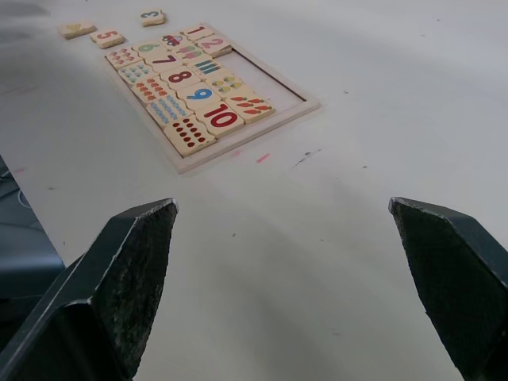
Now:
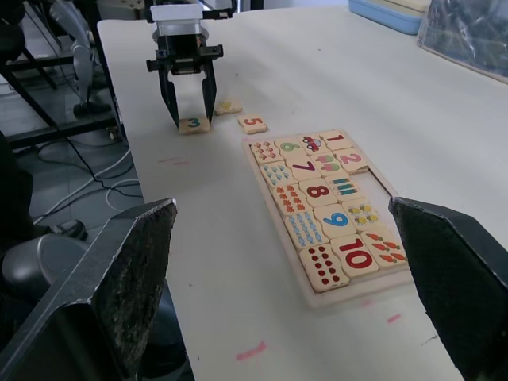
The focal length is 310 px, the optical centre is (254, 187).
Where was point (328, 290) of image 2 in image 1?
[195, 151]
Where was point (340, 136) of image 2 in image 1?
[201, 27]
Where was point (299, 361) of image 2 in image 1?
hidden
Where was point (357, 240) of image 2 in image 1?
[222, 105]
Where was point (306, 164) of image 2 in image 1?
[167, 58]
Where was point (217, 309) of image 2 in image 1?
[80, 200]
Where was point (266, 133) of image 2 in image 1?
[123, 43]
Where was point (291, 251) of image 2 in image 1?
[155, 130]
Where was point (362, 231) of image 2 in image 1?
[226, 97]
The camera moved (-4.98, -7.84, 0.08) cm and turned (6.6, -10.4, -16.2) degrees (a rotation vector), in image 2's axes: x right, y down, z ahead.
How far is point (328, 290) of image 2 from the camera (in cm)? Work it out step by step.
In image 1: (195, 151)
Lens distortion: small
Without the rotation = (195, 151) rotated by (-6.6, 10.4, 16.2) degrees = (259, 180)
Shift in y = 180 - 290 = -110 px
Pixels from centre = 180 - 187 = -7 px
Depth = (focal length * move down - pixels from centre * move ahead) / shift = (310 * (-7.84) - (-7) * 0.08) / (-110) = (-2430.4 - (-0.56)) / (-110) = -2429.84 / (-110) = 22.1 cm
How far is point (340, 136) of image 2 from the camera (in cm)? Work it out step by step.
In image 1: (201, 27)
Lens distortion: small
Without the rotation = (201, 27) rotated by (-6.6, 10.4, 16.2) degrees = (298, 70)
Shift in y = 70 - 136 = -66 px
Pixels from centre = 70 - 187 = -117 px
Depth = (focal length * move down - pixels from centre * move ahead) / shift = (310 * (-7.84) - (-117) * 0.08) / (-66) = (-2430.4 - (-9.36)) / (-66) = -2421.04 / (-66) = 36.7 cm
